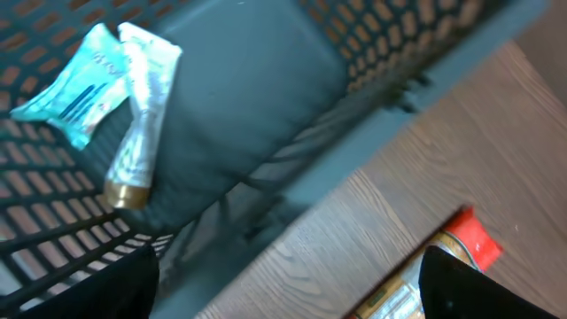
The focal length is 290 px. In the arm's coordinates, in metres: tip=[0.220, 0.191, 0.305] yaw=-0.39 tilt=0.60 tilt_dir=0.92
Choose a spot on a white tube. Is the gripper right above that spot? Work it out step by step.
White tube: pixel (142, 97)
Where the gripper would land: (267, 243)
Offset right in the picture ≈ -0.120 m
Offset up in the picture ≈ 0.128 m
Picture right, in the arm's axes = (cos(yaw), sin(yaw)) = (cos(-0.39), sin(-0.39)) = (0.925, -0.380)
Picture up, in the arm's axes = (-sin(yaw), cos(yaw)) = (0.380, 0.925)
Move = offset right · picture right + offset up · picture up = -0.120 · (0.925, -0.380) + 0.128 · (0.380, 0.925) = (-0.062, 0.164) m
Goal = tip + move = (0.220, 0.191) + (-0.062, 0.164) = (0.158, 0.355) m
Length of the move = √((-0.062)² + 0.164²) = 0.175 m
Lined up (within 0.02 m)? 0.175 ≥ 0.02, so no
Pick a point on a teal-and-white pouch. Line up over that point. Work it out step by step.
Teal-and-white pouch: pixel (76, 80)
Where the gripper would land: (267, 243)
Offset right in the picture ≈ -0.189 m
Offset up in the picture ≈ 0.145 m
Picture right, in the arm's axes = (cos(yaw), sin(yaw)) = (cos(-0.39), sin(-0.39)) = (0.925, -0.380)
Picture up, in the arm's axes = (-sin(yaw), cos(yaw)) = (0.380, 0.925)
Move = offset right · picture right + offset up · picture up = -0.189 · (0.925, -0.380) + 0.145 · (0.380, 0.925) = (-0.120, 0.206) m
Goal = tip + move = (0.220, 0.191) + (-0.120, 0.206) = (0.100, 0.397) m
Length of the move = √((-0.120)² + 0.206²) = 0.238 m
Lined up before the move (within 0.02 m)? 0.238 ≥ 0.02, so no
